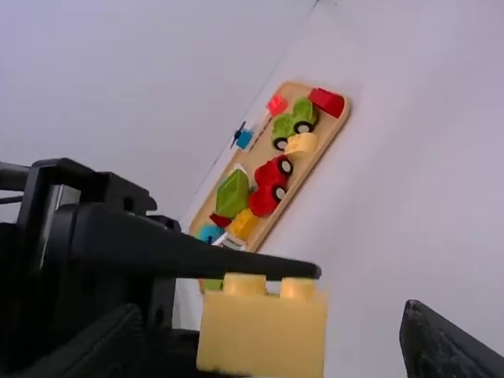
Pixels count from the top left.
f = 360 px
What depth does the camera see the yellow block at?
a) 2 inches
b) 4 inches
b) 4 inches
